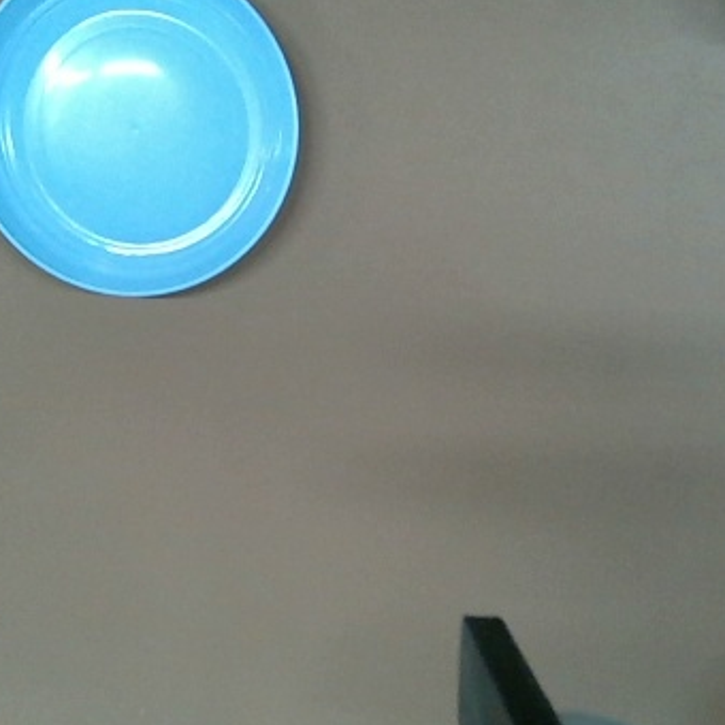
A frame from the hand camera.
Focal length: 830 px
Q: I'm trying to aim at the blue plate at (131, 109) — tell me the sideways and up/down shift. Report lengths in meters.
A: left by 0.076, up by 0.156
Q: how far ahead of the gripper tips is the blue plate along its axis
Report lengths in meters. Leave out the unit.
A: 0.352
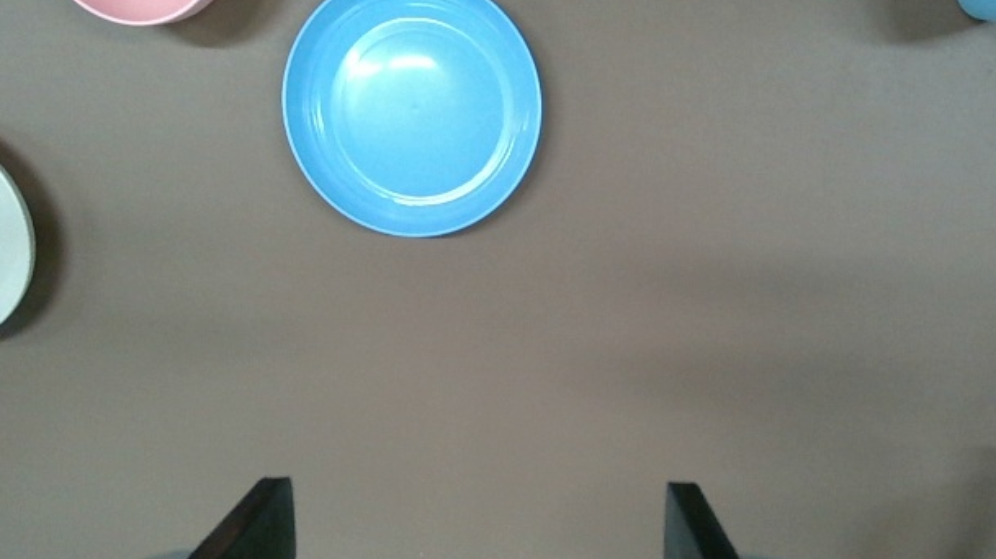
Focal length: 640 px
Q: I'm trying to aim at the blue plate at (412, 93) — tell me the sideways and up/down shift. Report lengths in meters.
A: left by 0.076, up by 0.156
Q: how far ahead of the gripper tips is the blue plate along its axis
Report lengths in meters. Leave out the unit.
A: 0.352
